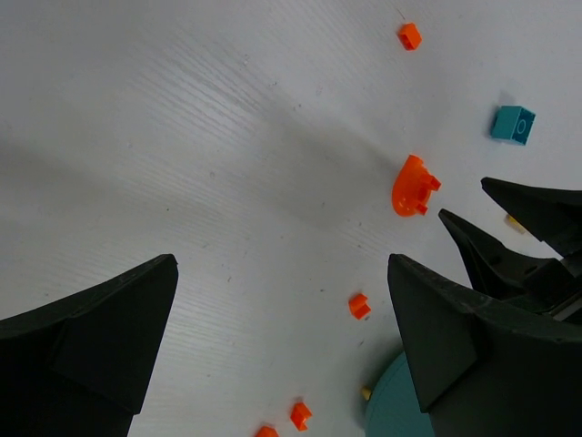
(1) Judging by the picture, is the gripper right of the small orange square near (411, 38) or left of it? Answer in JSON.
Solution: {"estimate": "left"}
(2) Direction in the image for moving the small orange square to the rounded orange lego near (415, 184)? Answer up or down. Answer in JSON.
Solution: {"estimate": "down"}
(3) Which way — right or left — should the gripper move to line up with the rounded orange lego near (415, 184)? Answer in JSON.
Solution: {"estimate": "right"}
